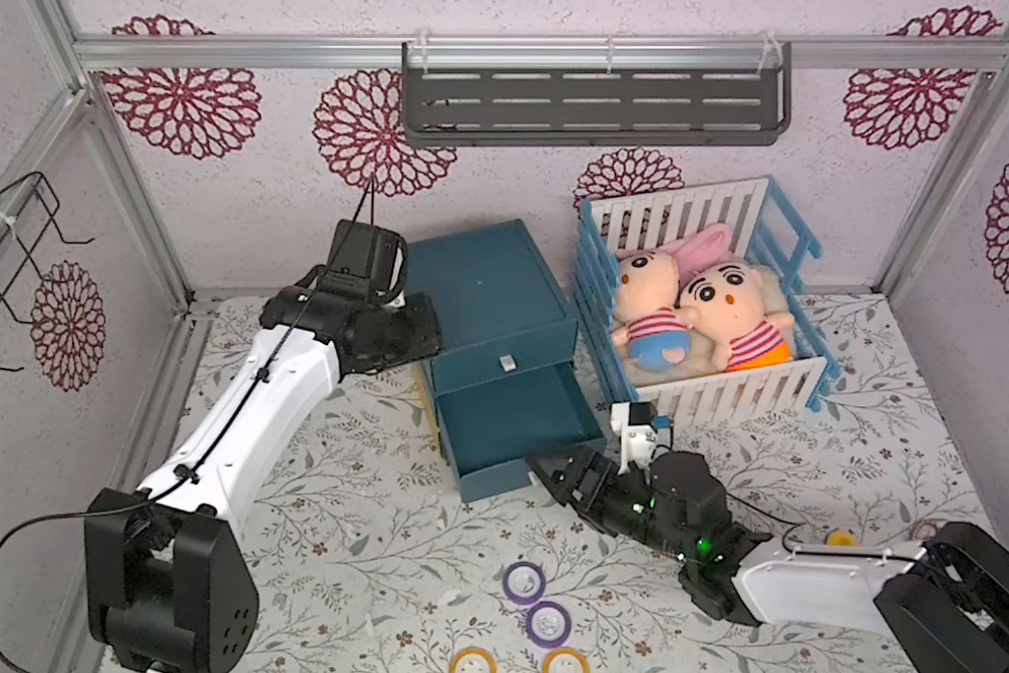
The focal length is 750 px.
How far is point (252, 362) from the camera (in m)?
0.574
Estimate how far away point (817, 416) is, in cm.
108.4
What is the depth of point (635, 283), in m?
1.048
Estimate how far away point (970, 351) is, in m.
1.103
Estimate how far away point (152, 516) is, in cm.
49.0
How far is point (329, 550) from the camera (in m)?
0.956
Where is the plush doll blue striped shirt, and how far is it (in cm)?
(661, 342), 103.4 cm
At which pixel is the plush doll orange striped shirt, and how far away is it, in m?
(726, 303), 1.026 m
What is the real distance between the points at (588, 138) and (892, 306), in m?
0.663
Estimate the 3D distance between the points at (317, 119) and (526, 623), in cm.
73.0
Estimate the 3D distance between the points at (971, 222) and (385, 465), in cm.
90.9
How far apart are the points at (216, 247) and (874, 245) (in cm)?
107.8
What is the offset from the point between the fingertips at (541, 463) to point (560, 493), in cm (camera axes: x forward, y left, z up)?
-9.2, -1.5, -1.9
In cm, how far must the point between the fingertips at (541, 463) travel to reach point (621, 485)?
11.5
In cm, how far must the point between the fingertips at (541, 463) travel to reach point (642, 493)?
13.8
